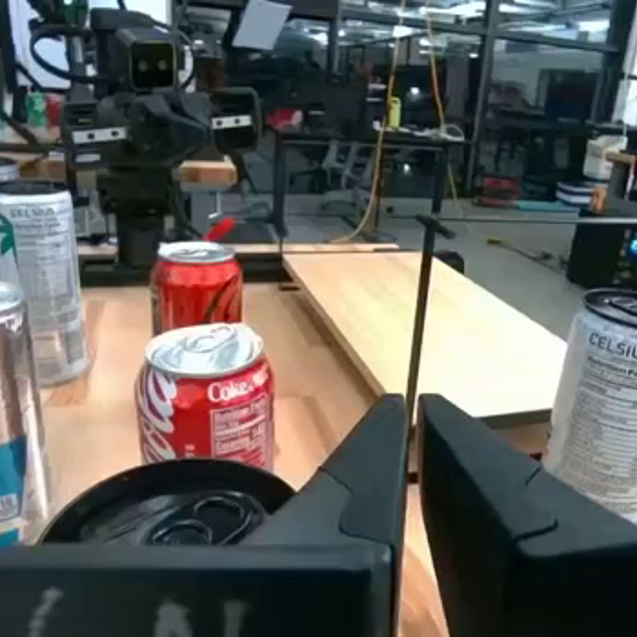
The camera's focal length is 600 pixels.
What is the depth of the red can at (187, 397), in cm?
26.2
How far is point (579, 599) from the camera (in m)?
0.045
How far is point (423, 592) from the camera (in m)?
0.310
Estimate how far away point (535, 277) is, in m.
3.688
